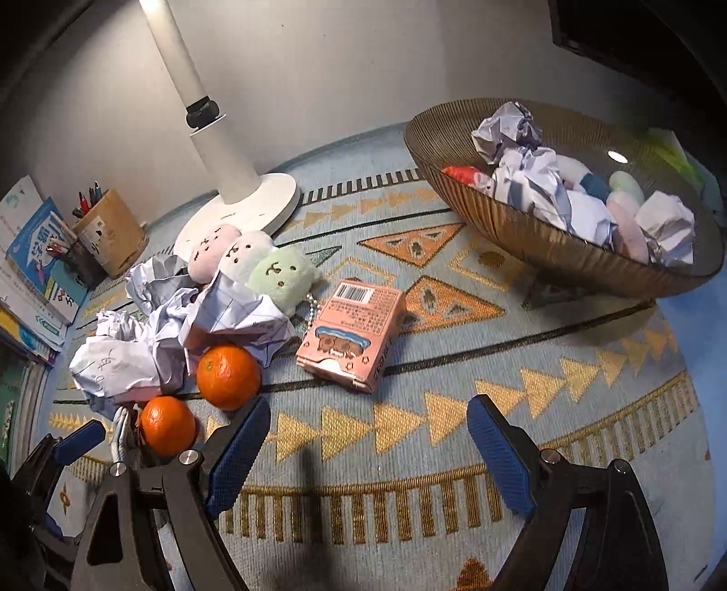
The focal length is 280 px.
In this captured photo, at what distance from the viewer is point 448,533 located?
0.314ft

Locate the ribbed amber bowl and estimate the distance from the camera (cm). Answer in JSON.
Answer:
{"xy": [522, 236], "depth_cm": 10.8}

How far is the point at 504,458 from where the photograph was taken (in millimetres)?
74

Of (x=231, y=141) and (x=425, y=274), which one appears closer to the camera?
(x=425, y=274)

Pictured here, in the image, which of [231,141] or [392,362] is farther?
[231,141]

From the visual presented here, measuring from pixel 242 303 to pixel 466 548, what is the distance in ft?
0.551

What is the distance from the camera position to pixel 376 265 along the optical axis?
0.634ft

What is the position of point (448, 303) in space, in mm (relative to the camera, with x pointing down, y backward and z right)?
(-12, -164, 49)

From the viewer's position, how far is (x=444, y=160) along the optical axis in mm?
202

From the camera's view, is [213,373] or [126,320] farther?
[126,320]

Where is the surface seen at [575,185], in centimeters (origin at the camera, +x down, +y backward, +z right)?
(-11.5, -16.6, 17.6)

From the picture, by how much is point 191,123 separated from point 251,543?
35.4 cm

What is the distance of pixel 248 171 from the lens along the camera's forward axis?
261 millimetres

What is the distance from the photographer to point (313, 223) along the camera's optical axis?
0.782ft

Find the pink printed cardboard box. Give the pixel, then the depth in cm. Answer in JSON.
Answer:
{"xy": [352, 334], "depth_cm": 14.1}

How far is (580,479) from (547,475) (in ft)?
0.037

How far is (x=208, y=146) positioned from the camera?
8.30 inches

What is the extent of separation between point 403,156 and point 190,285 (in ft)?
0.872

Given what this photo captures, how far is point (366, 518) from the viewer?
107mm
